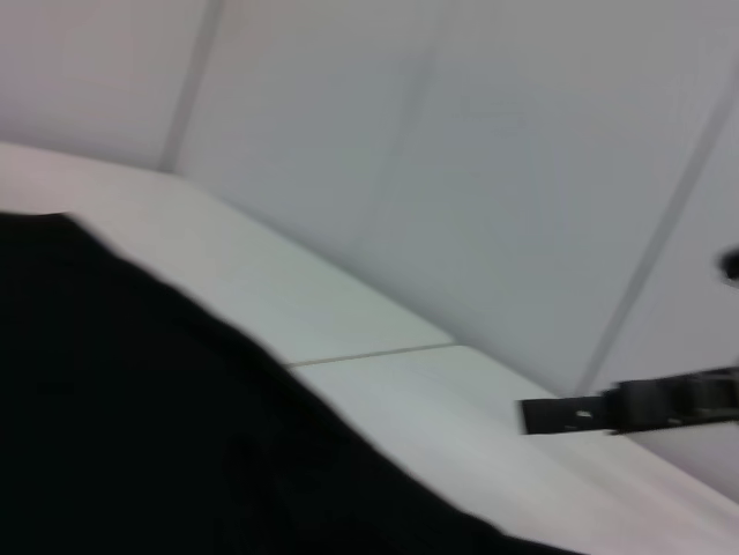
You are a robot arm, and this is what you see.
Point (x=437, y=248): more than 70 inches from the lens or not? Yes or no? no
what depth is point (x=326, y=446) at
Measure in inches. about 20.2 inches
Taking depth into account, what's the distance between point (x=437, y=248) and point (x=232, y=131)? Measure in inches. about 16.6 inches
Of point (x=501, y=458) and point (x=232, y=131), which one is farther from the camera? point (x=232, y=131)
